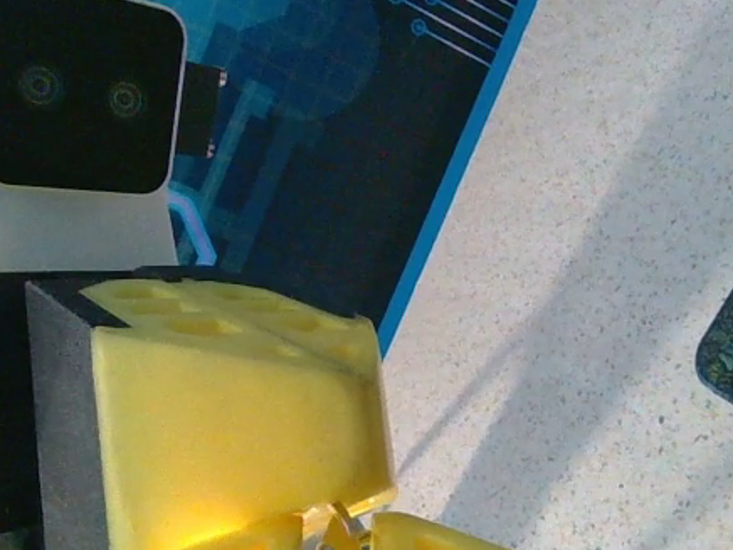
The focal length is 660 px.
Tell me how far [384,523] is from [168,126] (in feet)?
0.345

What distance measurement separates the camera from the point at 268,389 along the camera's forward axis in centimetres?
8.4

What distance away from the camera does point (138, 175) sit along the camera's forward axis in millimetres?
149

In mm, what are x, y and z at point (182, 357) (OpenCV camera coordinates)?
(-24, 11, 85)

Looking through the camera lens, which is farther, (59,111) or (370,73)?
(370,73)

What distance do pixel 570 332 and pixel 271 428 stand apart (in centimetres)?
38.2

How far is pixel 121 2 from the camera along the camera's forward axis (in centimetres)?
13.7

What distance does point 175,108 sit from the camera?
150 mm

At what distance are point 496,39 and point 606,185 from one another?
1.295 feet

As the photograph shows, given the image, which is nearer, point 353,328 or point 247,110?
point 353,328

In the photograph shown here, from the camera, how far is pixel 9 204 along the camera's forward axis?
14.1 cm

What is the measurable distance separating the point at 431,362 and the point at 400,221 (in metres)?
0.234

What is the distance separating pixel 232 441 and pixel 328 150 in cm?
68.7

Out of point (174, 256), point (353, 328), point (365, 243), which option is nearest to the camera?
point (353, 328)

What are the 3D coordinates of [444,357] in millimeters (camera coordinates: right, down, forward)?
(68, 73, 584)

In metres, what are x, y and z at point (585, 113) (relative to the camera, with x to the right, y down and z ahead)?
(0.171, -0.126, 0.531)

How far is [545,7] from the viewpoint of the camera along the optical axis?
0.691 metres

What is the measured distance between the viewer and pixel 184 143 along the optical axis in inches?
6.24

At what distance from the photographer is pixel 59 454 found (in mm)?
101

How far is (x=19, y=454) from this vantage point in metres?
0.126

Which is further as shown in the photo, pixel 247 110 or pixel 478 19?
pixel 478 19

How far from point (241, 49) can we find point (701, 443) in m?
0.591

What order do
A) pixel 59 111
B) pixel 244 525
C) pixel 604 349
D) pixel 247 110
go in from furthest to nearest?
pixel 247 110
pixel 604 349
pixel 59 111
pixel 244 525
